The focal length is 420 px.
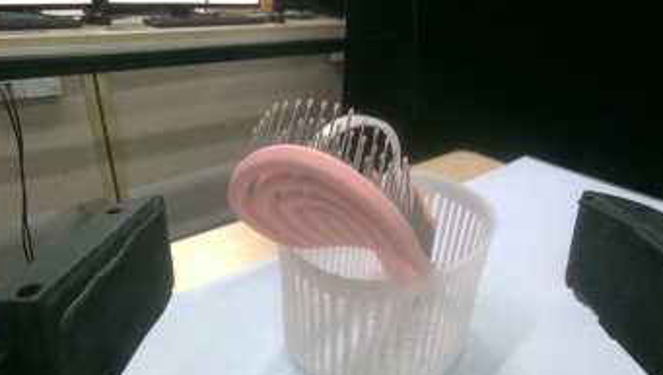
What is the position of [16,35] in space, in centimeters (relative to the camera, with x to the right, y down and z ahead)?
(-79.6, -38.3, 104.4)

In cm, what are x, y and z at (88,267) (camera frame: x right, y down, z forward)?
(-3.7, 1.2, 6.4)

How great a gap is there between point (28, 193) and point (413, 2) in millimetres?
1281

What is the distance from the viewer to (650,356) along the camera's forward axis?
73 mm

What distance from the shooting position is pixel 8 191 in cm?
112.9

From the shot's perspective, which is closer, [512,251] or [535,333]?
[535,333]

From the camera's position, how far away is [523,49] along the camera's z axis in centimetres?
110.8

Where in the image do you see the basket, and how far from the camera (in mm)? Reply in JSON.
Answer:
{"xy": [385, 315], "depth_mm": 204}

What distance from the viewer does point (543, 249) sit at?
0.392 meters

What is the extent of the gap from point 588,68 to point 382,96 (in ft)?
2.119

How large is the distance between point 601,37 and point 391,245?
102.5 cm

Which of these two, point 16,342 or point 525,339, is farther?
point 525,339

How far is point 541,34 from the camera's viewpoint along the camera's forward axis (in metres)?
1.058

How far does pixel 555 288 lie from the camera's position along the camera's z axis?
343 mm

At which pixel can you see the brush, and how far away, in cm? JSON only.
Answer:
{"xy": [323, 201], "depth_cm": 14.4}

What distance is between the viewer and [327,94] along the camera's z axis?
5.773ft

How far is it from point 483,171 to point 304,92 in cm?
118.9

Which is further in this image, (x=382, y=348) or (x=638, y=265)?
(x=382, y=348)

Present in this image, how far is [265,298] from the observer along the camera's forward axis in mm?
316
